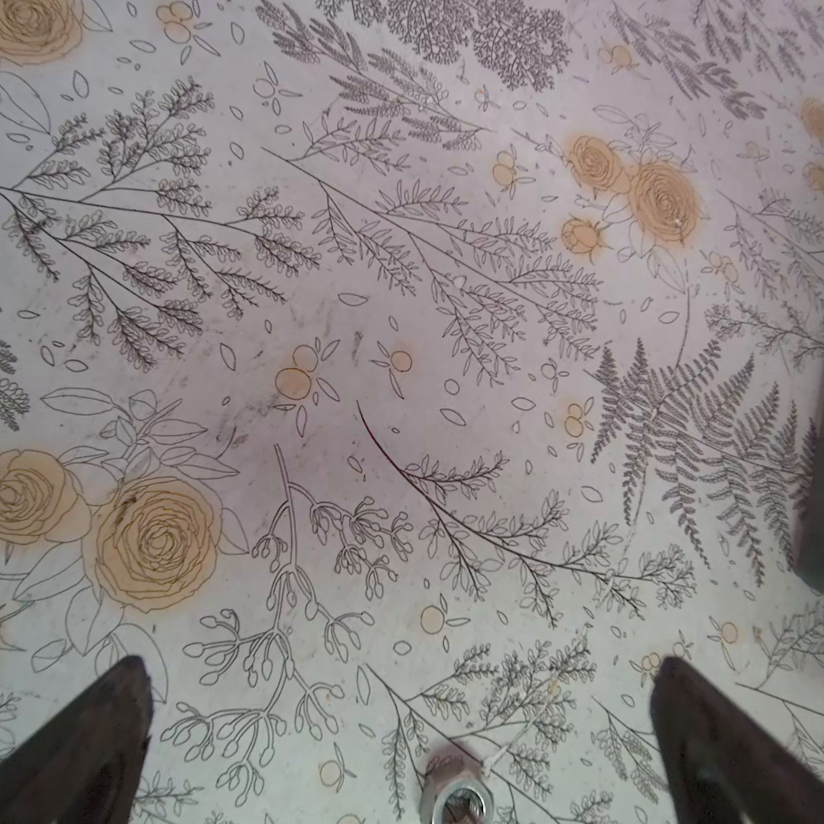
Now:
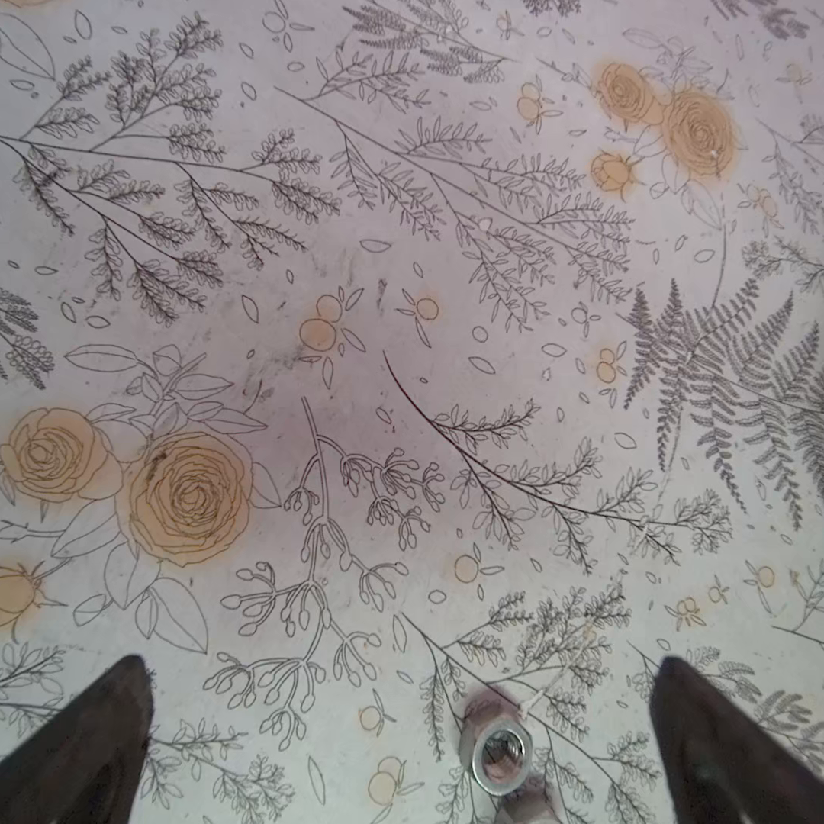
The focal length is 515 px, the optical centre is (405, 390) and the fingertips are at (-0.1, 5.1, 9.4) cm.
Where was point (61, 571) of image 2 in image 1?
[22, 615]
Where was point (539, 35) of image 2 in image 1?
[514, 108]
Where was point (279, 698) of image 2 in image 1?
[238, 751]
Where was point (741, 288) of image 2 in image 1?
[704, 349]
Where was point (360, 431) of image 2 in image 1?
[331, 479]
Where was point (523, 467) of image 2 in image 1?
[490, 518]
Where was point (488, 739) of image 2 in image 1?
[450, 797]
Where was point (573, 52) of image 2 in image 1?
[546, 124]
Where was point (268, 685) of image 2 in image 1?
[227, 737]
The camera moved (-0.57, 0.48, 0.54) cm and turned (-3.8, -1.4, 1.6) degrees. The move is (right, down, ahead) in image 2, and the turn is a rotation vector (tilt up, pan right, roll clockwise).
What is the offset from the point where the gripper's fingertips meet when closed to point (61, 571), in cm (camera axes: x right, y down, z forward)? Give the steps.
Match in image 1: (22, 615)
Lens distortion: small, but non-square pixels can throw off triangulation
Depth ≈ 15.4 cm
Right of the camera ≈ -10.3 cm
Down from the camera ≈ 5.0 cm
From the fingertips = (right, down, depth) - fingertips = (-10.3, 5.0, 15.4) - (-0.1, 5.1, 9.4) = (-10.2, -0.1, 6.0) cm
Between the fingers? no
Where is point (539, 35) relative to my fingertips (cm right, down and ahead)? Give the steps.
Match in image 1: (514, 108)
Lens distortion: small, but non-square pixels can throw off triangulation
Depth ≈ 22.8 cm
Right of the camera ≈ 6.0 cm
Down from the camera ≈ -14.8 cm
From the fingertips = (right, down, depth) - fingertips = (6.0, -14.8, 22.8) - (-0.1, 5.1, 9.4) = (6.1, -19.9, 13.4) cm
Between the fingers? no
